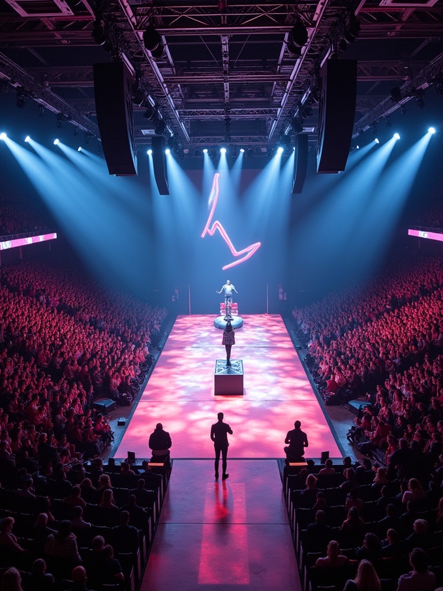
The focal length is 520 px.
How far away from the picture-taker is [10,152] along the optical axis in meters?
22.3

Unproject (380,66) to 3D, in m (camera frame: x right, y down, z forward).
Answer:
(4.14, -5.96, 13.33)

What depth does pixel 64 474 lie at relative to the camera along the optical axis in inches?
305

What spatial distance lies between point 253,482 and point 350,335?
8708 mm

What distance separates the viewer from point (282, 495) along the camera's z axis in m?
9.11

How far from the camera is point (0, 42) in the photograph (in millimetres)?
10739

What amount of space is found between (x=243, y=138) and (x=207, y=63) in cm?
864

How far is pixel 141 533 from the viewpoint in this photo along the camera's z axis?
6.85 meters

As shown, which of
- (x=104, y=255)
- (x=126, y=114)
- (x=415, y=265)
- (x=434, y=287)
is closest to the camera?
(x=126, y=114)

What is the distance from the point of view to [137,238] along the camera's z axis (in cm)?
2723

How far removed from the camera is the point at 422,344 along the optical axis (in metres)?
14.0

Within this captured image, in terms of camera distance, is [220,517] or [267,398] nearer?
[220,517]

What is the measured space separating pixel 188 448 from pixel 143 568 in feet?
13.8

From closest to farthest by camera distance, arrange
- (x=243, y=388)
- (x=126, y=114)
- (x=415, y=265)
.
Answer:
(x=126, y=114)
(x=243, y=388)
(x=415, y=265)

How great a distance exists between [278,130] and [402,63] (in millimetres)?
6204

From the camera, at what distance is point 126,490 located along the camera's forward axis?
25.5 ft

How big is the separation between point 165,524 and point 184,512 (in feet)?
1.54

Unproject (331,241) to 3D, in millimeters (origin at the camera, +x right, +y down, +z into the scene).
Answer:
(5756, -2794, 27005)

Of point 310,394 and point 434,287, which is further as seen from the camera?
point 434,287

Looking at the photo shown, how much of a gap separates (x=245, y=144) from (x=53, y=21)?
1303 centimetres

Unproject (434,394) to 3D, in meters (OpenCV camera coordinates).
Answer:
(4.58, 2.12, 11.21)

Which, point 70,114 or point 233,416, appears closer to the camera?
point 233,416

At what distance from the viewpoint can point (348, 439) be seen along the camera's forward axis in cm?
1151
